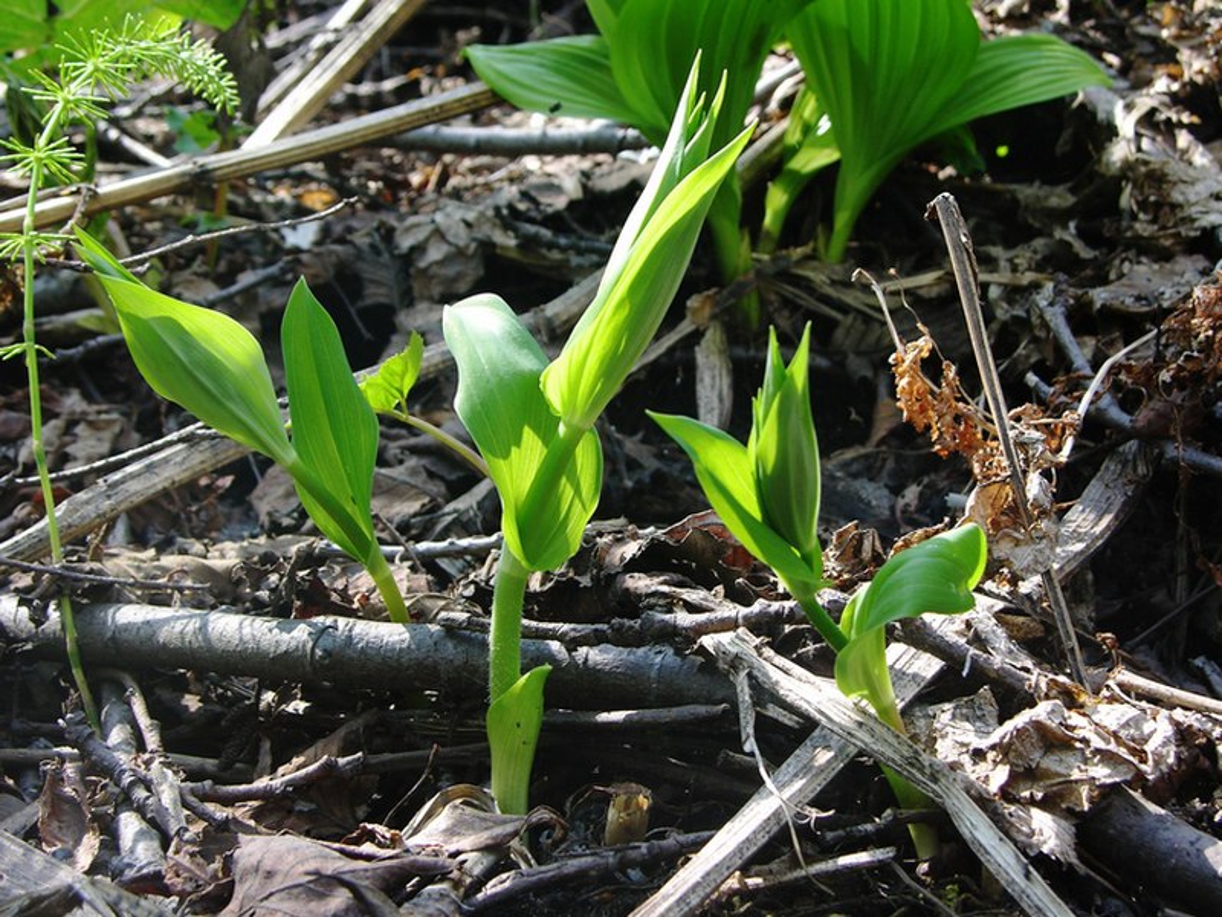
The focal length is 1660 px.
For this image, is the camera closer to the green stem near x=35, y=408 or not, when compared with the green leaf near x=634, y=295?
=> Nope
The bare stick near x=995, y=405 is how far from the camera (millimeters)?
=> ~459 millimeters
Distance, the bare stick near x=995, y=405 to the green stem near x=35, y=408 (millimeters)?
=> ~291 millimeters
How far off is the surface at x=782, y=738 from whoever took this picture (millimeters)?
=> ~480 millimeters
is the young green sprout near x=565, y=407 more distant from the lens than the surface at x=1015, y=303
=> Nope
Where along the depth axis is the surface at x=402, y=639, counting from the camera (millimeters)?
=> ~494 millimeters
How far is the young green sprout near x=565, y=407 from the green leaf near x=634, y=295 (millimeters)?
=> ~37 millimeters
